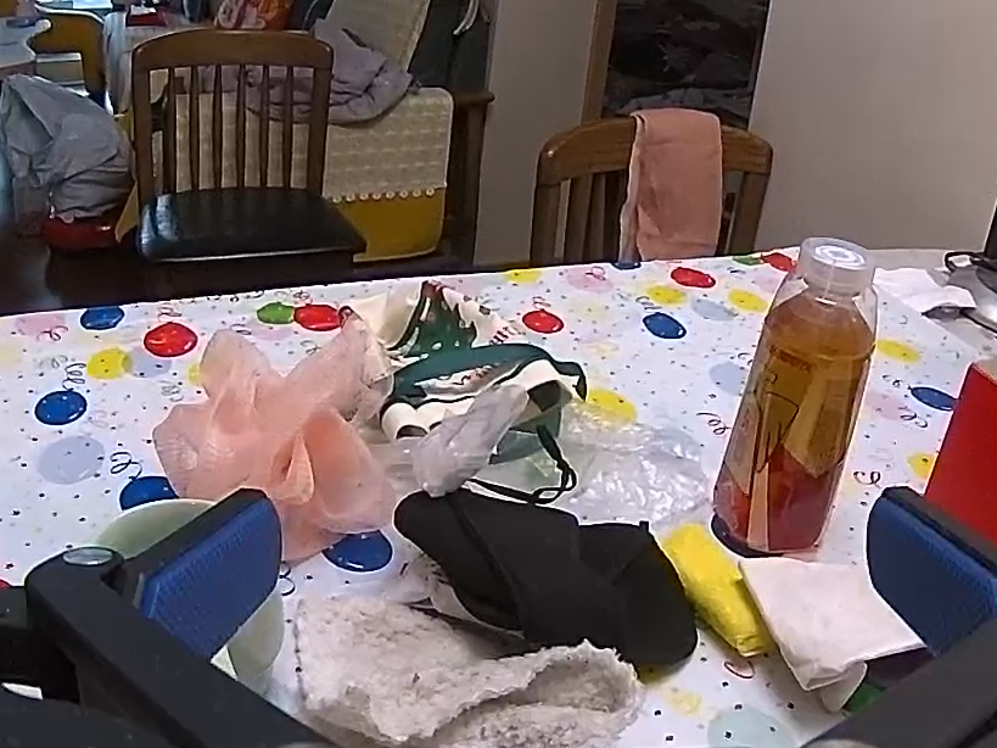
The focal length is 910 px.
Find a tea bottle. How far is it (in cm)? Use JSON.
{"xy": [800, 400], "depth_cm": 46.2}
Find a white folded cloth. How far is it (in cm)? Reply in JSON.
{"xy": [822, 615], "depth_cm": 39.8}
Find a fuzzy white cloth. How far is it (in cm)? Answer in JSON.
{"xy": [465, 673], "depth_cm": 34.4}
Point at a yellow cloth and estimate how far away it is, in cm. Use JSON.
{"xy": [715, 587], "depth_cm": 43.3}
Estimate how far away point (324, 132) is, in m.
1.866
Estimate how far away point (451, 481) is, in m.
0.426
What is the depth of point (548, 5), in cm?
225.4
